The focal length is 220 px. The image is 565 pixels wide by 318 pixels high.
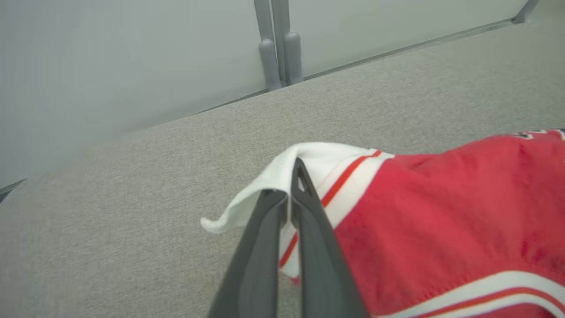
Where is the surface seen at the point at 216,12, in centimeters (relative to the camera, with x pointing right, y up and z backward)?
(-13.7, 28.6, -43.5)

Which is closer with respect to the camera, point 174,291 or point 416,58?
point 174,291

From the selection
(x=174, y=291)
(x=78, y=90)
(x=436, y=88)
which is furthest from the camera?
(x=78, y=90)

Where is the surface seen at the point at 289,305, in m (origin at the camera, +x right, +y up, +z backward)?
(0.005, -0.119, -0.163)

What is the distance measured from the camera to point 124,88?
0.497 meters

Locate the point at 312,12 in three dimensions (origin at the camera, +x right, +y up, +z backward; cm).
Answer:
(7.1, 33.0, -50.2)

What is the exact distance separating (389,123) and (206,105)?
524 mm

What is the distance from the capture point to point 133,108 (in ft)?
1.806

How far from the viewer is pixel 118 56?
43.5 centimetres

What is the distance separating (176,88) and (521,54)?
66.7cm

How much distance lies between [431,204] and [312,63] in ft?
1.971

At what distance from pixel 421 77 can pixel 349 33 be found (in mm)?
384

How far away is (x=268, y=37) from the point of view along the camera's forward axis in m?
0.523

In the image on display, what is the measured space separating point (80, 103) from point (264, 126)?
0.513m

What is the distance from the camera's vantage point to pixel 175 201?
21.6cm

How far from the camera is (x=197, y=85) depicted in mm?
562

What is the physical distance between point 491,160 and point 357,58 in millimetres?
647

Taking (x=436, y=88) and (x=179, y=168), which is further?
(x=436, y=88)

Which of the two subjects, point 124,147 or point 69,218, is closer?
point 69,218

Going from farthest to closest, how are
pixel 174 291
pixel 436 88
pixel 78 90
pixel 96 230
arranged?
pixel 78 90, pixel 436 88, pixel 96 230, pixel 174 291

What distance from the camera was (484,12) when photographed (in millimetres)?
683

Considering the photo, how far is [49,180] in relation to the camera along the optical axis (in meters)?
0.254

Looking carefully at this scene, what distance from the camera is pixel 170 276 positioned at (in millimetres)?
182
